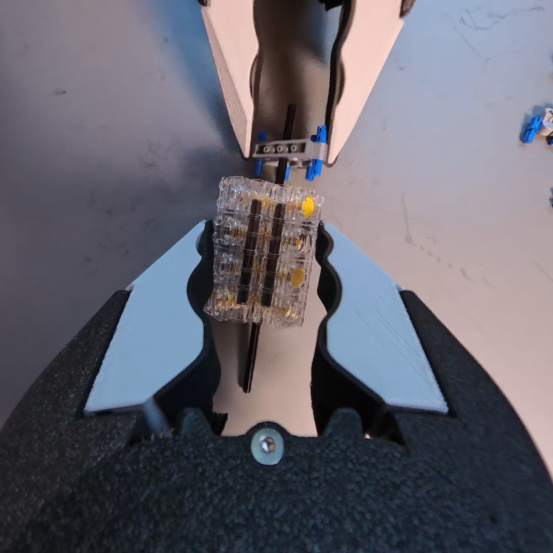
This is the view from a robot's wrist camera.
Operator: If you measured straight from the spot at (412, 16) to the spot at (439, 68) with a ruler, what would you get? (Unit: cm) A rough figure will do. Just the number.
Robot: 4
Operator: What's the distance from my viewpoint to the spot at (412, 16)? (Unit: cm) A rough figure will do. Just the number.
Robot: 18
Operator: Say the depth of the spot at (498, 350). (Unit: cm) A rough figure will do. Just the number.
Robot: 18
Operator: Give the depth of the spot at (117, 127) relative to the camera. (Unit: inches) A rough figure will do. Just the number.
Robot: 6
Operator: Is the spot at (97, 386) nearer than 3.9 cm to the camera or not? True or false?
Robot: false
